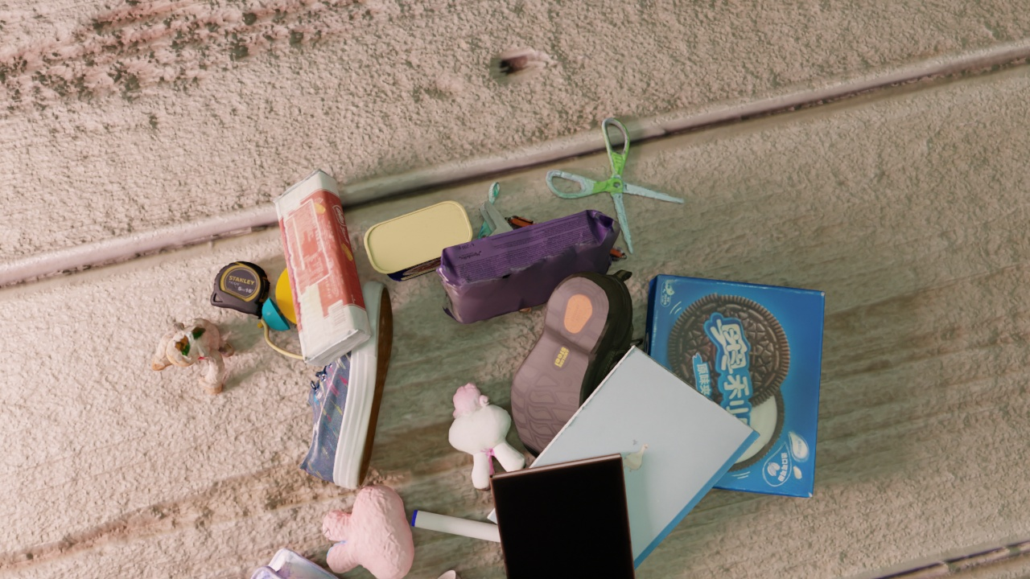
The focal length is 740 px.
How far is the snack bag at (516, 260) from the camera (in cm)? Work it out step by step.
Opposite edges: (442, 283), (617, 235)
Real size across the line of sight ≈ 20.3 cm
Size in the image = √((617 − 442)² + (283 − 235)²) = 181 px
Depth = focal length × real size / size in the image = 740 × 20.3 / 181 = 83.0 cm
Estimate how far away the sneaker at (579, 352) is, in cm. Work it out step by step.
Opposite edges: (631, 274), (512, 415)
Real size across the line of sight ≈ 21.1 cm
Size in the image = √((631 − 512)² + (415 − 274)²) = 185 px
Depth = focal length × real size / size in the image = 740 × 21.1 / 185 = 84.4 cm
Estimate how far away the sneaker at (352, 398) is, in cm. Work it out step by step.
Opposite edges: (368, 281), (328, 482)
Real size across the line of sight ≈ 23.2 cm
Size in the image = √((368 − 328)² + (482 − 281)²) = 205 px
Depth = focal length × real size / size in the image = 740 × 23.2 / 205 = 83.7 cm
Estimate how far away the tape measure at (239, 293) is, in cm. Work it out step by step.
Opposite edges: (214, 279), (268, 294)
Real size across the line of sight ≈ 6.6 cm
Size in the image = √((268 − 214)² + (294 − 279)²) = 56 px
Depth = focal length × real size / size in the image = 740 × 6.6 / 56 = 87.2 cm
